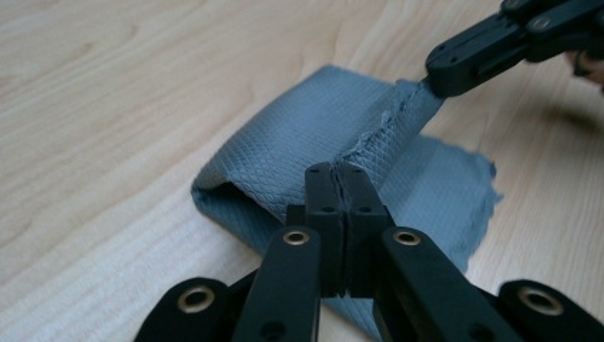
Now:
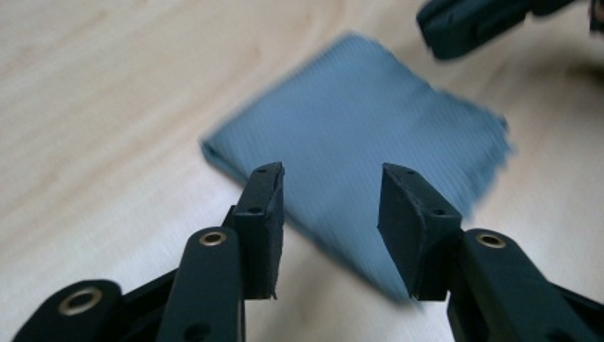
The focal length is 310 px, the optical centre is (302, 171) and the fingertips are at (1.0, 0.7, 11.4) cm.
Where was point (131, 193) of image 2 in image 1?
[115, 244]
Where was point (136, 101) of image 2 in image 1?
[123, 141]
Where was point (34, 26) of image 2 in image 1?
[11, 54]
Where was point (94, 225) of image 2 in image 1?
[73, 283]
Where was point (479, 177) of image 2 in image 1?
[469, 225]
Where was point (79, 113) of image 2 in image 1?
[59, 153]
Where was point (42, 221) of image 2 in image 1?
[10, 279]
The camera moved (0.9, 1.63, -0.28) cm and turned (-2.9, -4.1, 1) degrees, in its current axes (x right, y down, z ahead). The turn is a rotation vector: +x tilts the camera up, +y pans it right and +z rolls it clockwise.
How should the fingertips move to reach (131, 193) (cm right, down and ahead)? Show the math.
In image 1: (115, 244)
Lens distortion: small
Without the rotation = (115, 244) rotated by (2.9, 4.1, -1) degrees = (147, 228)
Shift in y = 228 − 193 = 35 px
Pixels from centre = 228 − 171 = 57 px
Depth = (focal length × move down − pixels from centre × move ahead) ÷ shift = (310 × 1.63 − 57 × (-0.28)) ÷ 35 = (505.3 − (-15.96)) ÷ 35 = 521.26 ÷ 35 = 14.9 cm
Right of the camera = (x − centre x) × depth ÷ focal length = (131 − 302) × 14.9 ÷ 310 = -8.2 cm
Down from the camera = (y − centre y) × depth ÷ focal length = (193 − 171) × 14.9 ÷ 310 = 1.1 cm
Offset = (right, down, depth) − fingertips = (-8.2, 1.1, 14.9) − (1.0, 0.7, 11.4) = (-9.2, 0.4, 3.5) cm
Would closing now pinch that exact spot? no
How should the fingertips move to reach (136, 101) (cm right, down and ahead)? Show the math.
In image 1: (123, 141)
Lens distortion: small
Without the rotation = (123, 141) rotated by (2.9, 4.1, -1) degrees = (150, 129)
Shift in y = 129 − 101 = 28 px
Pixels from centre = 129 − 171 = -42 px
Depth = (focal length × move down − pixels from centre × move ahead) ÷ shift = (310 × 1.63 − (-42) × (-0.28)) ÷ 28 = (505.3 − 11.76) ÷ 28 = 493.54 ÷ 28 = 17.6 cm
Right of the camera = (x − centre x) × depth ÷ focal length = (136 − 302) × 17.6 ÷ 310 = -9.4 cm
Down from the camera = (y − centre y) × depth ÷ focal length = (101 − 171) × 17.6 ÷ 310 = -4.0 cm
Offset = (right, down, depth) − fingertips = (-9.4, -4.0, 17.6) − (1.0, 0.7, 11.4) = (-10.4, -4.7, 6.2) cm
Would closing now pinch that exact spot? no
